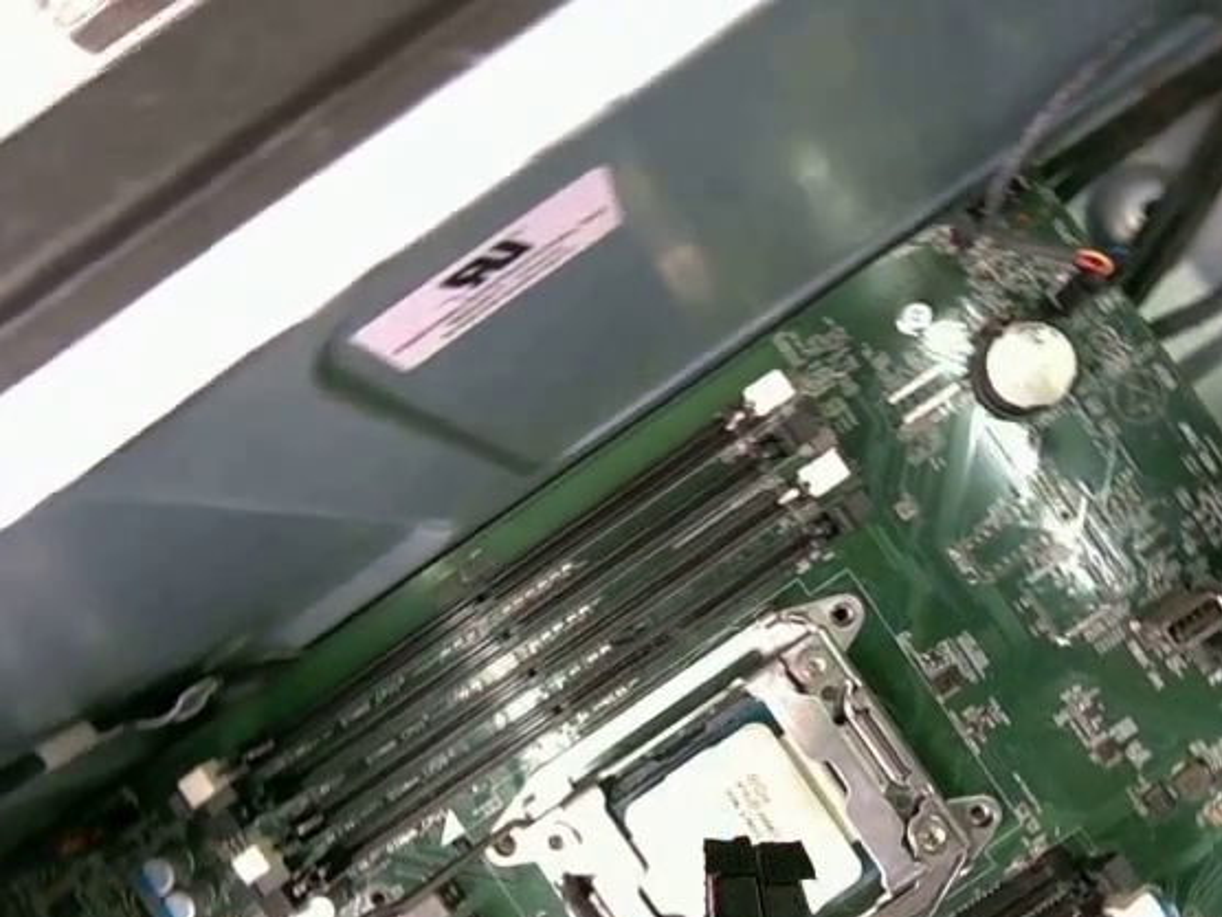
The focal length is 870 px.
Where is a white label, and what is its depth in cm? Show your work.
Pixel: (491, 275)
Edges: (377, 355), (614, 191)
Size in pixels = √((614 − 377)² + (355 − 191)²) = 288 px
True size ≈ 3.0 cm
Depth = focal length × true size / size in pixels = 870 × 3.0 / 288 = 9.1 cm
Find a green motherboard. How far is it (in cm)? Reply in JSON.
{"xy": [1102, 647], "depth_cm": 19.9}
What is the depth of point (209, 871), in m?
0.201
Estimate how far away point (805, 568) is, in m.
0.200
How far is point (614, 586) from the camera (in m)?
0.198
